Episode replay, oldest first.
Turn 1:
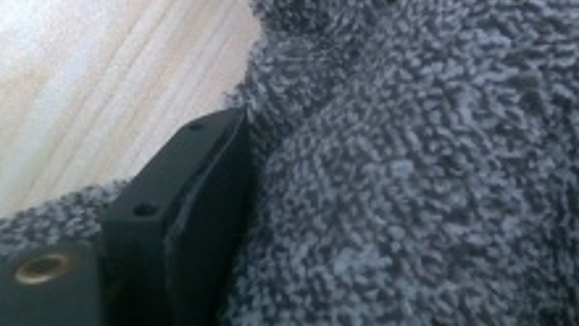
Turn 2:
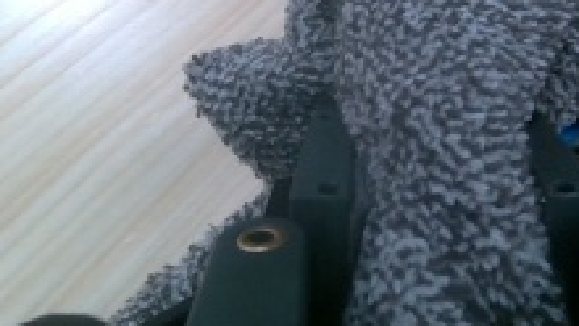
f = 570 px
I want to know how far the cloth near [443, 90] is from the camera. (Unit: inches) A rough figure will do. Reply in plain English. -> From the viewpoint of this photo, the cloth near [443, 90] is 3 inches away.
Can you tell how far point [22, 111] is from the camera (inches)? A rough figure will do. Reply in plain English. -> In camera coordinates, point [22, 111] has a depth of 7 inches.
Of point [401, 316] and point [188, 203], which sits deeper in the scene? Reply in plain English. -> In this photo, of point [401, 316] and point [188, 203], the more distant one is point [188, 203].
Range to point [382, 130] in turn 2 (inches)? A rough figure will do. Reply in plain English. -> Relative to the camera, point [382, 130] in turn 2 sits at a depth of 3 inches.
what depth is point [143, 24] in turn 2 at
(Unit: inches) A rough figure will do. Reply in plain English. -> Point [143, 24] in turn 2 sits 8 inches from the camera.
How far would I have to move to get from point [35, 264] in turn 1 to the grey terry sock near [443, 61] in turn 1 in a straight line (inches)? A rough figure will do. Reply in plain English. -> Between point [35, 264] in turn 1 and the grey terry sock near [443, 61] in turn 1, the distance is 2 inches.
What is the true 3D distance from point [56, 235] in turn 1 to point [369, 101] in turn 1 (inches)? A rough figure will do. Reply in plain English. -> Point [369, 101] in turn 1 lies at a distance from point [56, 235] in turn 1 of about 2 inches.
